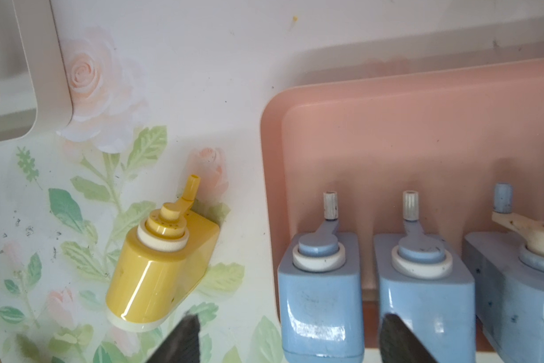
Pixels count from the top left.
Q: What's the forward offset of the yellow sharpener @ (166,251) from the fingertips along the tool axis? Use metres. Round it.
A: ~0.10 m
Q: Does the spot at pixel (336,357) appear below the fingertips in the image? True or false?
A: true
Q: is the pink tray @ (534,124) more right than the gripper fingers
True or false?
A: true
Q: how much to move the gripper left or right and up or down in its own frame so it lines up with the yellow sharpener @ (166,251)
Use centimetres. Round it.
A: left: 9 cm / down: 6 cm
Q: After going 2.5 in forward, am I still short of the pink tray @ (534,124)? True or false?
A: true
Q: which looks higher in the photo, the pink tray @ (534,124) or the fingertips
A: the pink tray @ (534,124)
